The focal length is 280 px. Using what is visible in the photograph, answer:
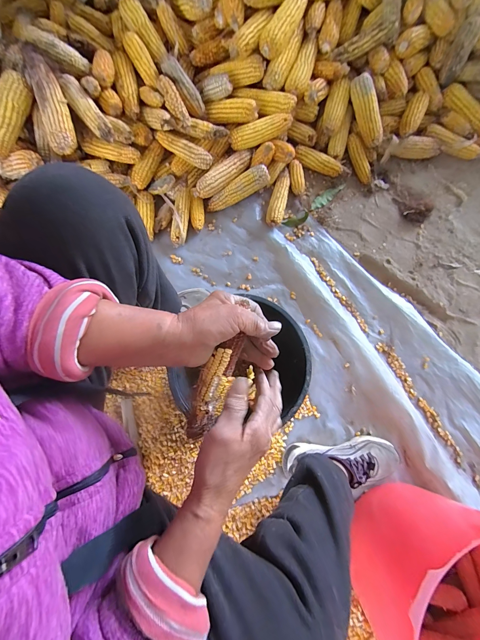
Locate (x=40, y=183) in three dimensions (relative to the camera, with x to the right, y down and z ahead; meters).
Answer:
(-0.167, -0.114, 0.235)

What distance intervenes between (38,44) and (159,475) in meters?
0.829

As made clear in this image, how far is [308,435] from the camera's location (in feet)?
2.051

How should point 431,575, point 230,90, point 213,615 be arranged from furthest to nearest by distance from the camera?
point 230,90 → point 431,575 → point 213,615

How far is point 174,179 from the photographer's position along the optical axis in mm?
648

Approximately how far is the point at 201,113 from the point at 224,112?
0.051m

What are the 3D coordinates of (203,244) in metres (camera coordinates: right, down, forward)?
(-0.090, -0.188, 0.696)

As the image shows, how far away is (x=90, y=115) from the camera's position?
51.8 centimetres

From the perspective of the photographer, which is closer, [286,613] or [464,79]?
[286,613]

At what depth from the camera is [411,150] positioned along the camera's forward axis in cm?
65.0

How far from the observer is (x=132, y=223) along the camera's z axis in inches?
11.25

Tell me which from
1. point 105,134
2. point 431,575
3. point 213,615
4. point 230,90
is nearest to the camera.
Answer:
point 213,615

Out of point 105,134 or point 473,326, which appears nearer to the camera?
point 105,134

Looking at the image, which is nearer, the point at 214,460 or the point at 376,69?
the point at 214,460

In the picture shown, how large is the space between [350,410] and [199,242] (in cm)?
53.0

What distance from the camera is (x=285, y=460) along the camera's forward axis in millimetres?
612

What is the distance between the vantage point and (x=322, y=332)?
651 millimetres

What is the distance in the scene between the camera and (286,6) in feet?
1.739

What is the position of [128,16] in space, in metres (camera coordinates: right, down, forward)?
(-0.217, -0.591, 0.547)

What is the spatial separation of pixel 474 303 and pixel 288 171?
520 mm

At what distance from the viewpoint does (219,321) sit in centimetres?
27.0

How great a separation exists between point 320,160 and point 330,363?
474mm

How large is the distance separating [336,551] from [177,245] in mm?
633
